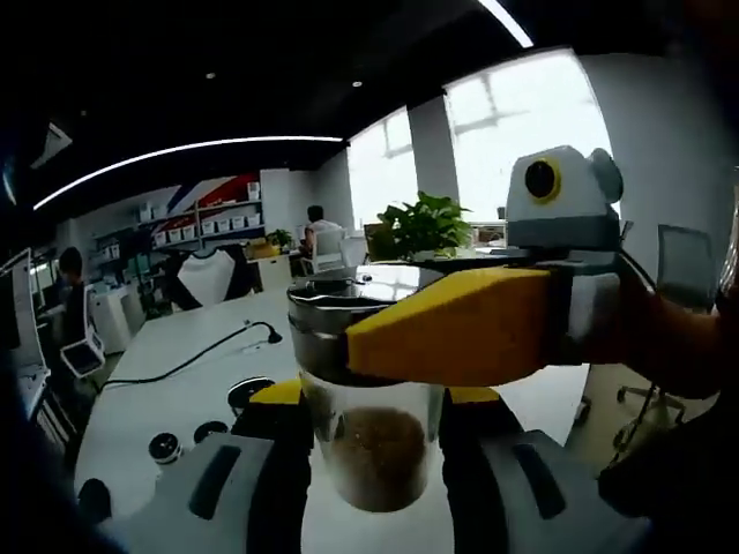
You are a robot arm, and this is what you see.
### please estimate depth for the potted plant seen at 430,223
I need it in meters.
~0.903 meters.

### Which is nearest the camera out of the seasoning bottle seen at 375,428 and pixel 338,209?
The seasoning bottle seen at 375,428.

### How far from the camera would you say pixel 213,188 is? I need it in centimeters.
~407.9 centimeters.

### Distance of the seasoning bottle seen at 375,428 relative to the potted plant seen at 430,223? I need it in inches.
~35.2 inches.

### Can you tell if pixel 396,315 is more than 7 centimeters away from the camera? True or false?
False.

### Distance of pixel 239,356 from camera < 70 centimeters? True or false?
True.

